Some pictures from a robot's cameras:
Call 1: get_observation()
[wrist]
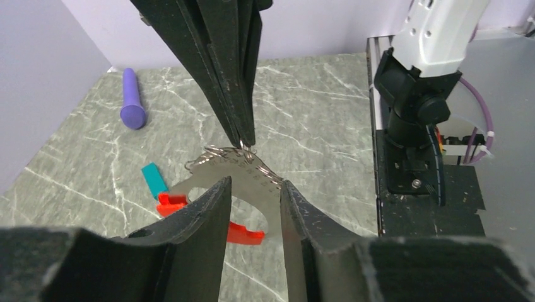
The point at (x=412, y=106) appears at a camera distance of three hundred twenty-one millimetres.
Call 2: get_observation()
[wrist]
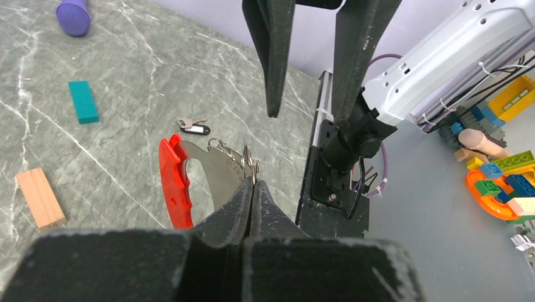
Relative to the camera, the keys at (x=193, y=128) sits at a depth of four hundred fifty-one millimetres.
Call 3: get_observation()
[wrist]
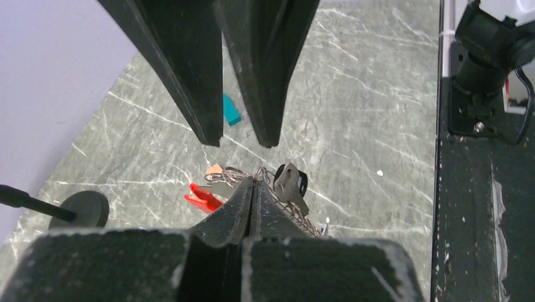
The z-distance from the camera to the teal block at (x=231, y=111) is five hundred twenty-two millimetres.
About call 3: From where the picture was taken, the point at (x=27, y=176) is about five hundred thirty-three millimetres away.
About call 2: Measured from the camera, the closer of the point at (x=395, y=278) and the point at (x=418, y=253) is the point at (x=395, y=278).
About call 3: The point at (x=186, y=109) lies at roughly one hundred fourteen millimetres from the camera.
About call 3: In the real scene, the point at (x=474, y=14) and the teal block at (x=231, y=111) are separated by three hundred eighty-eight millimetres, point to point.
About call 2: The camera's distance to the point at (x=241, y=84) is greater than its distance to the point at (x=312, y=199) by one hundred ten millimetres.
